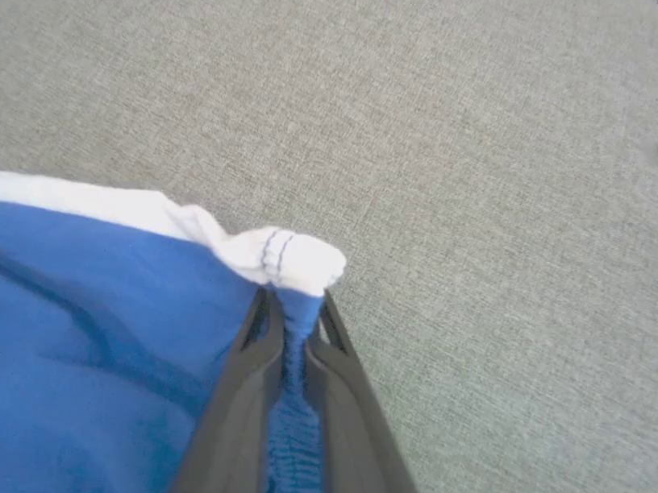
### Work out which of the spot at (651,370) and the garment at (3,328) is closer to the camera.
I'd say the garment at (3,328).

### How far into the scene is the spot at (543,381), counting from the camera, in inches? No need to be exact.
Roughly 6 in from the viewpoint.

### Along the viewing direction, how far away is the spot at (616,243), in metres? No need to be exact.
It's about 0.17 m away.

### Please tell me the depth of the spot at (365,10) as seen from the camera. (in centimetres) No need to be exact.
The depth is 18 cm.

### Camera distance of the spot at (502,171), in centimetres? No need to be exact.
That's 17 cm.

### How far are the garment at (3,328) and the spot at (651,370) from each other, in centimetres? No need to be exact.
roughly 23 cm

